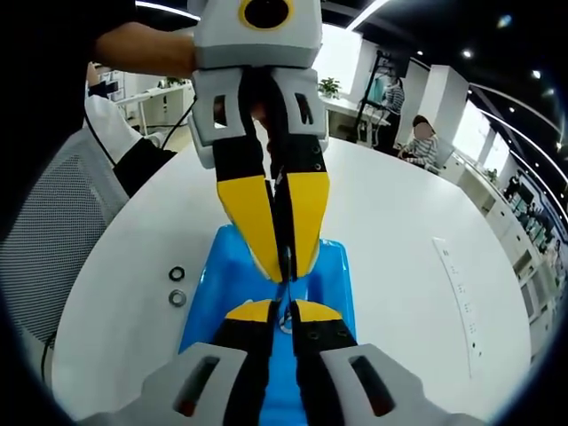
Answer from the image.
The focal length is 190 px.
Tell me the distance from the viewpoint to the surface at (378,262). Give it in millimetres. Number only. 236
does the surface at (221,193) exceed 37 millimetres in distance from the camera yes
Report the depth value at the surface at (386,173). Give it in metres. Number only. 0.477
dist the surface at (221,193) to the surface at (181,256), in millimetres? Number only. 162
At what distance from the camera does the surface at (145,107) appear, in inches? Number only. 92.6
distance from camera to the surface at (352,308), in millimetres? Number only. 130
